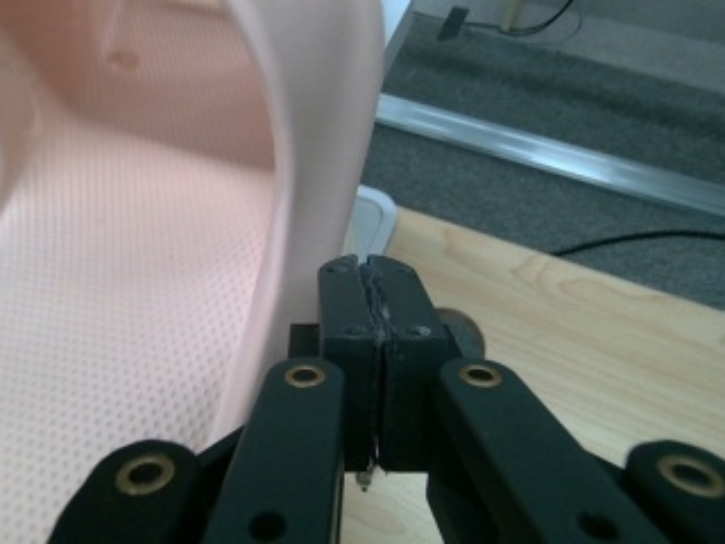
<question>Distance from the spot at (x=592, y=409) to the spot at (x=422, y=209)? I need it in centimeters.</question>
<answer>Roughly 87.1cm in a straight line.</answer>
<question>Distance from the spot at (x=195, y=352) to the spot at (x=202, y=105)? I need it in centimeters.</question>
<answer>Roughly 9.1cm in a straight line.</answer>
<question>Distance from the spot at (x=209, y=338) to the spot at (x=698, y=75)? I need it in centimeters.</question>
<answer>Roughly 154.8cm in a straight line.</answer>
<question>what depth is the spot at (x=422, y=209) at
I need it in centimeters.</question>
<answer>Roughly 113.3cm from the viewpoint.</answer>
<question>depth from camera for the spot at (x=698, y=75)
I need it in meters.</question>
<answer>Roughly 1.300m from the viewpoint.</answer>
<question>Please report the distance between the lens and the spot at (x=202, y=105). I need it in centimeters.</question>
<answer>17.2cm.</answer>
